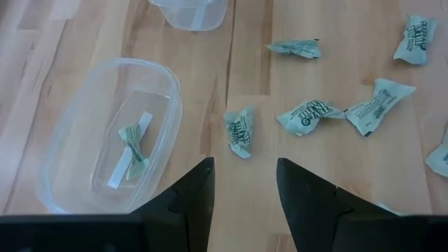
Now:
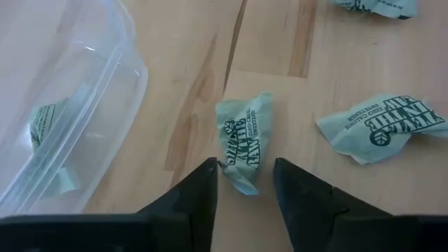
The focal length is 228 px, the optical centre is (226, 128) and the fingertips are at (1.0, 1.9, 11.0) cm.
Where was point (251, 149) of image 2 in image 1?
[245, 135]
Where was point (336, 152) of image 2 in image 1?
[288, 132]
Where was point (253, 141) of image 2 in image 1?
[245, 132]
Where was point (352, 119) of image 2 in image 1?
[292, 114]
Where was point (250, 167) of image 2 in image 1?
[245, 144]
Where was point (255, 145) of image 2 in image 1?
[246, 134]
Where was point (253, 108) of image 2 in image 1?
[243, 115]
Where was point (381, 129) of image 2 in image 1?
[305, 117]
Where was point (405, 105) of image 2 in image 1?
[315, 104]
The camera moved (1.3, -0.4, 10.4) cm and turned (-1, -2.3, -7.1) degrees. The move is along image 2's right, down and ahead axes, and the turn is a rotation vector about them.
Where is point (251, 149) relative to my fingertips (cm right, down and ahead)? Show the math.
Match in image 1: (245, 135)
Lens distortion: small
Corrected for the turn = (245, 135) rotated by (1, 2.3, 7.1) degrees = (253, 134)
Disparity in y = 134 - 149 = -15 px
Pixels from centre = 134 - 128 = 6 px
Depth = (focal length * move down - pixels from centre * move ahead) / disparity = (228 * (-0.4) - 6 * 10.4) / (-15) = (-91.2 - 62.4) / (-15) = -153.6 / (-15) = 10.2 cm
Right of the camera = (x - centre x) * depth / focal length = (251 - 226) * 10.2 / 228 = 1.1 cm
Down from the camera = (y - centre y) * depth / focal length = (149 - 128) * 10.2 / 228 = 0.9 cm
From the fingertips = (right, down, depth) - fingertips = (1.1, 0.9, 10.2) - (1.0, 1.9, 11.0) = (0.1, -1.0, -0.8) cm
Would the fingertips close on that exact spot? maybe
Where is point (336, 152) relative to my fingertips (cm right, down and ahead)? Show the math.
Match in image 1: (288, 132)
Lens distortion: small
Corrected for the turn = (288, 132) rotated by (1, 2.3, 7.1) degrees = (297, 136)
Disparity in x = 297 - 336 = -39 px
Pixels from centre = 297 - 226 = 71 px
Depth = (focal length * move right - pixels from centre * move ahead) / disparity = (228 * 1.3 - 71 * 10.4) / (-39) = (296.4 - 738.4) / (-39) = -442 / (-39) = 11.3 cm
Right of the camera = (x - centre x) * depth / focal length = (336 - 226) * 11.3 / 228 = 5.5 cm
Down from the camera = (y - centre y) * depth / focal length = (152 - 128) * 11.3 / 228 = 1.2 cm
From the fingertips = (right, down, depth) - fingertips = (5.5, 1.2, 11.3) - (1.0, 1.9, 11.0) = (4.5, -0.7, 0.3) cm
Would the fingertips close on that exact spot? maybe
